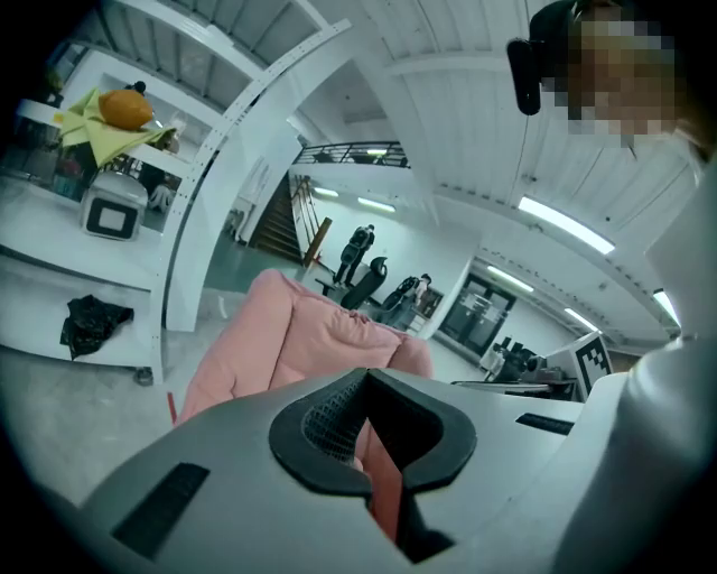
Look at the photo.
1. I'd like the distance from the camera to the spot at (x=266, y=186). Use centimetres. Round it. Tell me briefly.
Seen from the camera, the spot at (x=266, y=186) lies at a depth of 259 centimetres.
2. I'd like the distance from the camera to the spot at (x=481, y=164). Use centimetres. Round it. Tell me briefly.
Seen from the camera, the spot at (x=481, y=164) lies at a depth of 159 centimetres.
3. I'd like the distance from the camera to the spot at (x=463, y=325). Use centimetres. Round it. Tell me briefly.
Seen from the camera, the spot at (x=463, y=325) lies at a depth of 423 centimetres.
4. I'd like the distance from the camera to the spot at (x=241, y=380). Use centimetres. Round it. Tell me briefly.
Seen from the camera, the spot at (x=241, y=380) lies at a depth of 29 centimetres.
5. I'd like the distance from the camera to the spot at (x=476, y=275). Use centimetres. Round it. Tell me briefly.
Seen from the camera, the spot at (x=476, y=275) lies at a depth of 424 centimetres.
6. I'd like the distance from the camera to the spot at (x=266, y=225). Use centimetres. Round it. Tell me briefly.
Seen from the camera, the spot at (x=266, y=225) lies at a depth of 306 centimetres.
